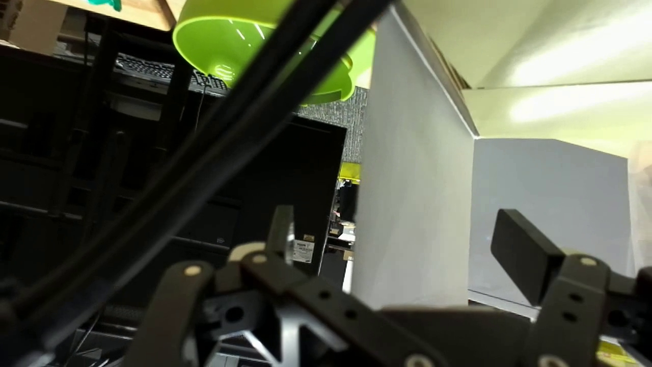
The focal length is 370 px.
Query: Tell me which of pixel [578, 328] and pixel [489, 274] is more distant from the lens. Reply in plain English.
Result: Pixel [489, 274] lies farther out.
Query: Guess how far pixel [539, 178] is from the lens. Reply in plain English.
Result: That's 5.3 ft.
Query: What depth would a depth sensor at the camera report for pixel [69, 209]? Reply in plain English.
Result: Around 4.3 ft.
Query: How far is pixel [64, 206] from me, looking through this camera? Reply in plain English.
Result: Looks like 4.3 ft.
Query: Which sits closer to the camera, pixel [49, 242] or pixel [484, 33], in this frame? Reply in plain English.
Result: Pixel [484, 33] sits closer.
